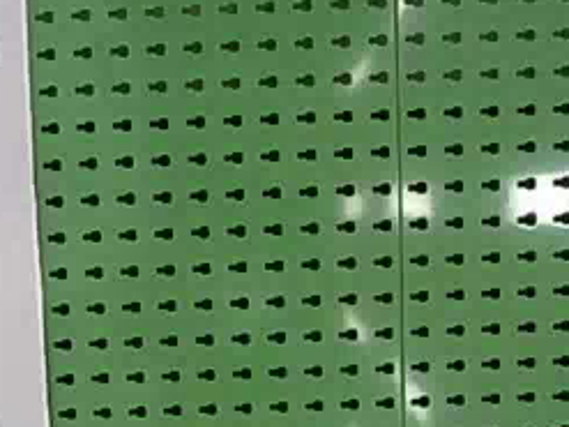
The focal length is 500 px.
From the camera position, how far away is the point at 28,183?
1.937ft

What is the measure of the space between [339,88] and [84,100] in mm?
321

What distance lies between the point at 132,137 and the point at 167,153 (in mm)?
48

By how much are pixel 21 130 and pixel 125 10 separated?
199mm

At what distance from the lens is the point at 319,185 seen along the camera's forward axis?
63.5cm

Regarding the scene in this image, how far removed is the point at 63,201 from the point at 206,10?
30.0 centimetres

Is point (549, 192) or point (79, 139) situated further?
point (549, 192)

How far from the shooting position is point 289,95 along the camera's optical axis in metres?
0.634

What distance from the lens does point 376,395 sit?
639 mm

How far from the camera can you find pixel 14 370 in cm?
58.8

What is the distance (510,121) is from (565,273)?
0.203 m

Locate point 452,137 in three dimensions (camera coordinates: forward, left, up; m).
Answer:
(0.651, -0.207, 0.094)

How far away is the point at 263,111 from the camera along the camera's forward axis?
2.067 feet

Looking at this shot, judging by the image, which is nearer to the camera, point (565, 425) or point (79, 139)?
point (79, 139)

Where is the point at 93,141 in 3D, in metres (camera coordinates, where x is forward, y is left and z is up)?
(0.610, 0.242, 0.090)

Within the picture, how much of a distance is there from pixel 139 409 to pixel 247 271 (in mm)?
231

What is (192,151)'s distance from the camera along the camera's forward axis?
0.621 m

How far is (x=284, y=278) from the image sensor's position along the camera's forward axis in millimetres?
630

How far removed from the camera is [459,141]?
0.652 m

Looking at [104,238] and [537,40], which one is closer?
[104,238]

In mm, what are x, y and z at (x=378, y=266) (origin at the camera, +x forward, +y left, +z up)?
(642, -117, -68)
